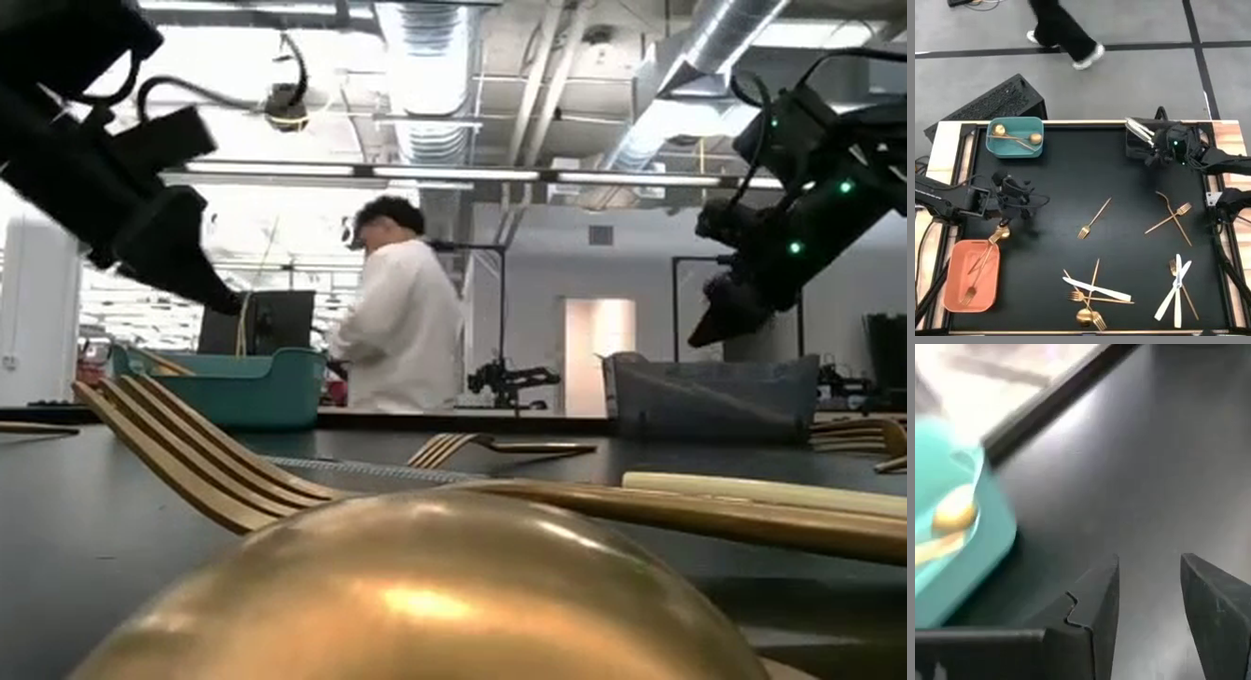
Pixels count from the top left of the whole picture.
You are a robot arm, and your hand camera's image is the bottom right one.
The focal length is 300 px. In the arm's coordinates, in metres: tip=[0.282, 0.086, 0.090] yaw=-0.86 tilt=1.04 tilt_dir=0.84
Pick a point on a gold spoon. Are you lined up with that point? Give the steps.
Gold spoon: pixel (954, 516)
Spot straight below the gripper: (1174, 645)
Error right in the image ≈ -0.186 m
Error up in the image ≈ 0.121 m
Image right, in the arm's axes = (cos(yaw), sin(yaw)) = (cos(-0.86), sin(-0.86)) = (0.652, -0.758)
Image up, in the arm's axes = (-sin(yaw), cos(yaw)) = (0.758, 0.652)
Move = error right · image right + error up · image up = -0.186 · (0.652, -0.758) + 0.121 · (0.758, 0.652) = (-0.030, 0.220) m
New position = tip + move = (0.282, 0.086) + (-0.030, 0.220) = (0.252, 0.306) m
Distance to move = √((-0.030)² + 0.220²) = 0.222 m
Lined up (within 0.02 m)? 0.222 ≥ 0.02, so no
